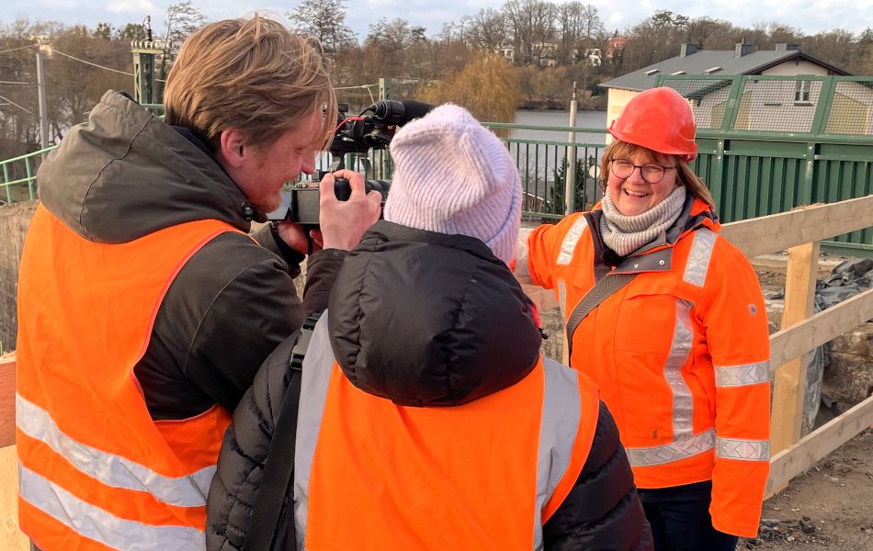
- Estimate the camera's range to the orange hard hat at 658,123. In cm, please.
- 372.5 centimeters
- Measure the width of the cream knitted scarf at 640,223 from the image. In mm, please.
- 261 millimeters
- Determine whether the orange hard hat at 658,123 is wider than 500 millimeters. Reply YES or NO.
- NO
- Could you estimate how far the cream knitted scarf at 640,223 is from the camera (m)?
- 3.704 meters
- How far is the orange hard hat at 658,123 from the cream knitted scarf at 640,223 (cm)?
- 30.9 centimeters
